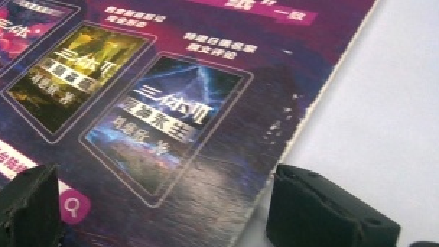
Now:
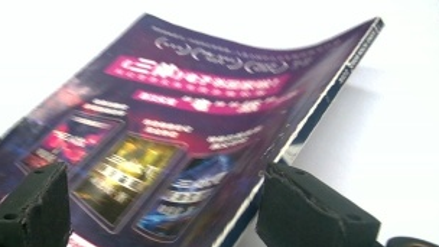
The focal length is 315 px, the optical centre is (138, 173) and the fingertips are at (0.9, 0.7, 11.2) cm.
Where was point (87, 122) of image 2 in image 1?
[33, 6]
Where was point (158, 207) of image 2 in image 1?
[114, 117]
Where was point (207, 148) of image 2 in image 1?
[183, 47]
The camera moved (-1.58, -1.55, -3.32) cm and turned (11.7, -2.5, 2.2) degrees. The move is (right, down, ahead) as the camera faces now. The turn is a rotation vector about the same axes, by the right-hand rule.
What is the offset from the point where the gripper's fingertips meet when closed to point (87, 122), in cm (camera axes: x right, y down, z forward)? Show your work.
Same point in image 1: (33, 6)
Lens distortion: small
Without the rotation = (33, 6) rotated by (-11.7, 2.5, -2.2) degrees = (51, 86)
Parallax in x = 51 - 87 = -36 px
Pixels from centre = 51 - 138 = -87 px
Depth = (focal length * move right - pixels from centre * move ahead) / parallax = (315 * (-1.58) - (-87) * (-3.32)) / (-36) = (-497.7 - 288.84) / (-36) = -786.54 / (-36) = 21.8 cm
Right of the camera = (x - centre x) * depth / focal length = (87 - 138) * 21.8 / 315 = -3.5 cm
Down from the camera = (y - centre y) * depth / focal length = (122 - 173) * 21.8 / 315 = -3.5 cm
From the fingertips = (right, down, depth) - fingertips = (-3.5, -3.5, 21.8) - (0.9, 0.7, 11.2) = (-4.4, -4.2, 10.6) cm
Would closing now pinch that exact spot? no
